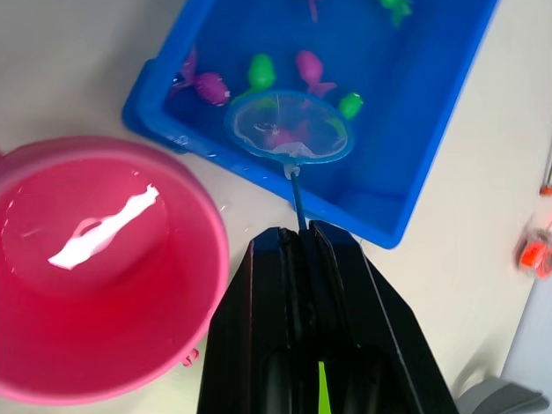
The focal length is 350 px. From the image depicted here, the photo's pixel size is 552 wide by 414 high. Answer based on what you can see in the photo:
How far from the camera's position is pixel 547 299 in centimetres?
55.8

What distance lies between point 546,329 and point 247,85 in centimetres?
64.6

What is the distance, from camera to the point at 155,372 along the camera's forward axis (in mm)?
158

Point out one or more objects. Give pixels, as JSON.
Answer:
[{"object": "small pink fish", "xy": [279, 136]}]

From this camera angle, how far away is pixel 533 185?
499 millimetres

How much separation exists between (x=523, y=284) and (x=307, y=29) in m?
0.516

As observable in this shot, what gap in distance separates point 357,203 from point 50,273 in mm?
207

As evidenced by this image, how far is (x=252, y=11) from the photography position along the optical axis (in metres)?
0.227

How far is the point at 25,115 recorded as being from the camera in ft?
0.595

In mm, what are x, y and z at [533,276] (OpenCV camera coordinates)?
(406, 109, 535)

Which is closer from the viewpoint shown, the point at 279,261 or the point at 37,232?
the point at 279,261

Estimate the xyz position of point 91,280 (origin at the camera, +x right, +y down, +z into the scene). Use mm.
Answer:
(-108, 43, 201)

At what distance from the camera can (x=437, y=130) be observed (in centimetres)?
24.3

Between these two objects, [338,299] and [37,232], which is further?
[37,232]

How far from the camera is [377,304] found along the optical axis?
0.203 feet

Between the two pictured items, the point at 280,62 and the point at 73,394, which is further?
the point at 280,62

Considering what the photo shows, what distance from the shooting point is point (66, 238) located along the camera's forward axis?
19.2 cm

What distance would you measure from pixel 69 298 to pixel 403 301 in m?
0.195
